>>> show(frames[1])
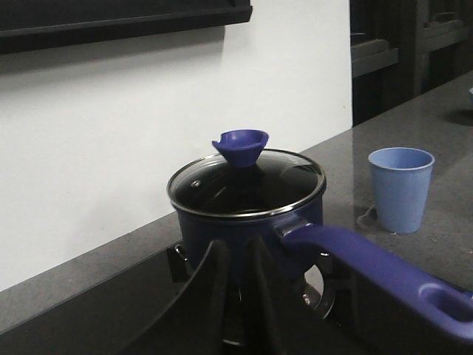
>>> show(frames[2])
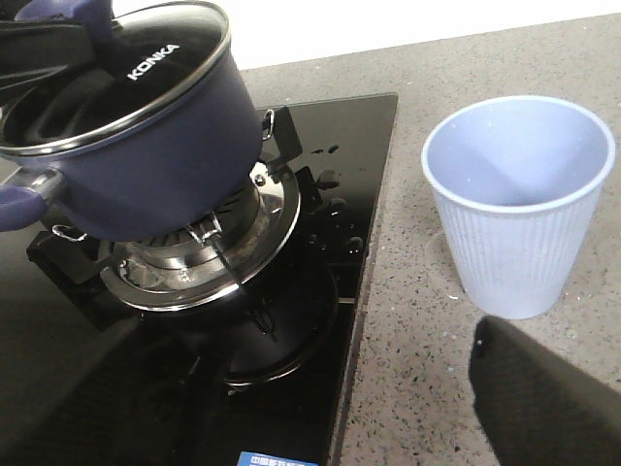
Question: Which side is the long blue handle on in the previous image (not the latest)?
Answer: Right.

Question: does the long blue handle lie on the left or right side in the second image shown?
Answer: Left.

